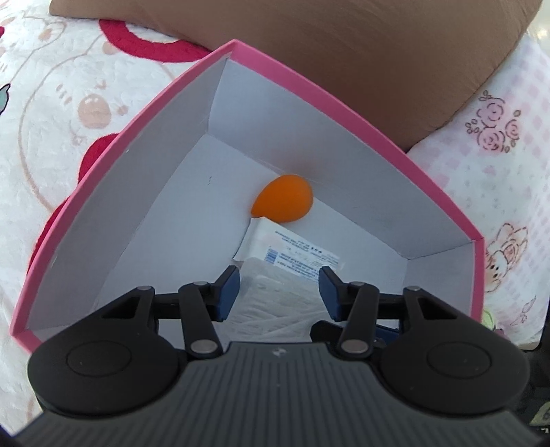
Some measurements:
How far away does the brown cushion near (344, 55) sit from the point where this was shot, in centimetres? Round it. 22
How far away does the white printed packet near (292, 251) sit from the point where this was shot, in centimetres? Round it. 20
How far away does the orange egg-shaped sponge near (284, 203) sit from the point where this was shot, in centimetres? Round it. 20
